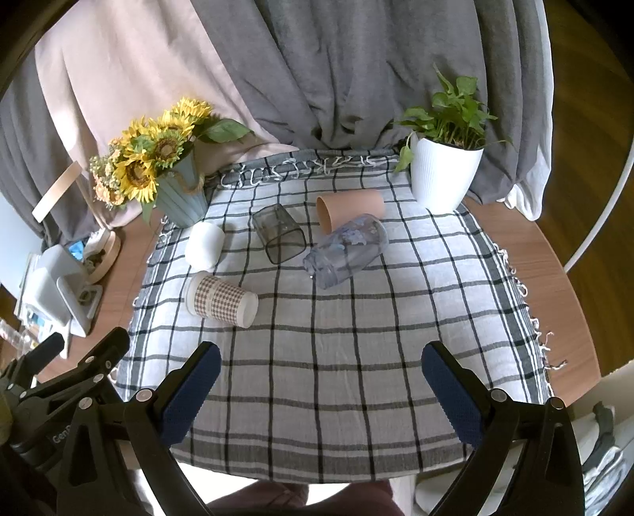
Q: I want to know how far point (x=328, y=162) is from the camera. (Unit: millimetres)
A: 532 millimetres.
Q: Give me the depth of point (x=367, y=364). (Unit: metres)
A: 0.294 metres.
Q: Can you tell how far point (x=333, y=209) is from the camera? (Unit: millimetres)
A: 374 millimetres.
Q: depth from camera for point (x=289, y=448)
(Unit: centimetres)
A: 23.9 centimetres.
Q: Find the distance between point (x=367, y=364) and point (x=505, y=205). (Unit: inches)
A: 19.6 inches.
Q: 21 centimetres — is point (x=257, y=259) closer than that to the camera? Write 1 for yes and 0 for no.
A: 0
